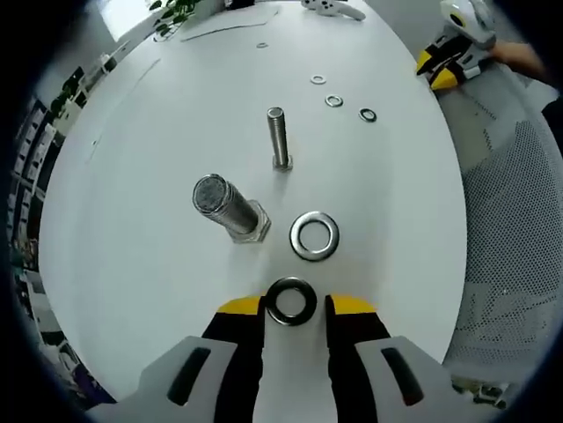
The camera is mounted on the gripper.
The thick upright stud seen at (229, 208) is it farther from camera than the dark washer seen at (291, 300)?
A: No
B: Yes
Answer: A
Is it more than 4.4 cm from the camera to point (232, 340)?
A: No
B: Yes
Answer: B
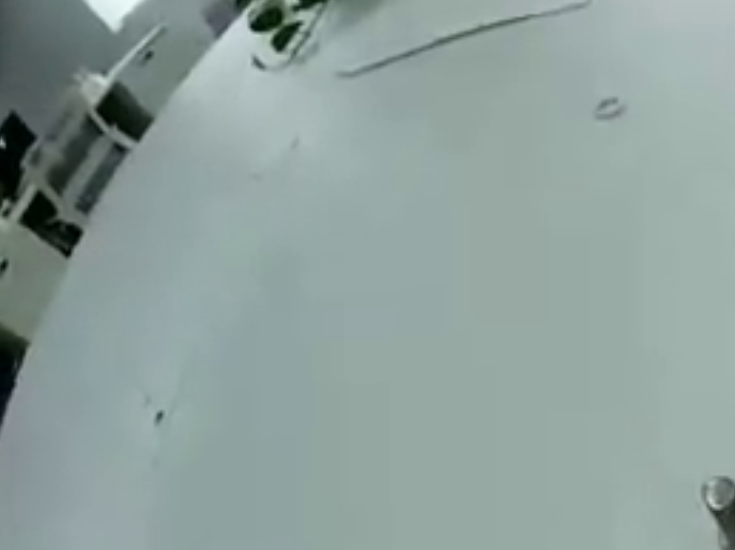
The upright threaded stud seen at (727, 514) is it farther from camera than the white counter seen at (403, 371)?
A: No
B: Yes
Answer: A
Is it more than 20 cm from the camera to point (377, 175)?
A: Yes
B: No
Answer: A
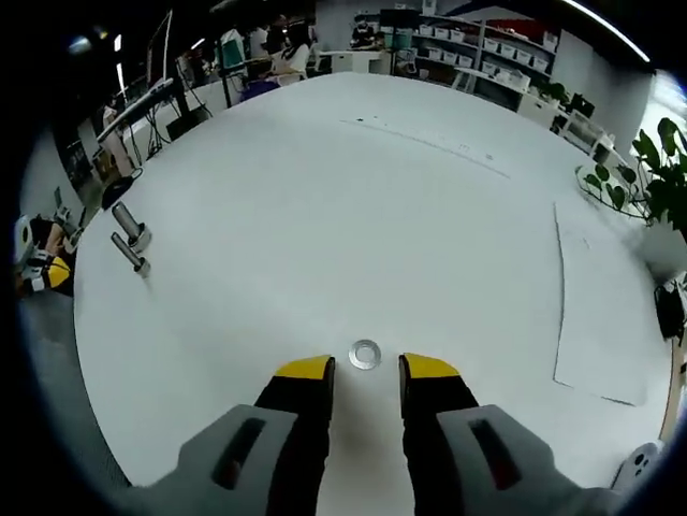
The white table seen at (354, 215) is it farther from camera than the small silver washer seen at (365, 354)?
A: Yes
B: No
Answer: A
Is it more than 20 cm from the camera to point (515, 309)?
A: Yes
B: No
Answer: B
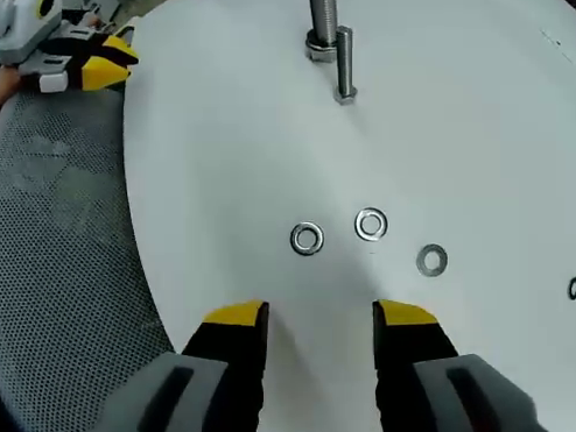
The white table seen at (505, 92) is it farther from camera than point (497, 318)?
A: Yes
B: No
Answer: A
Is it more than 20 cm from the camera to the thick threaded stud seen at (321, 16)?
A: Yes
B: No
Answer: B
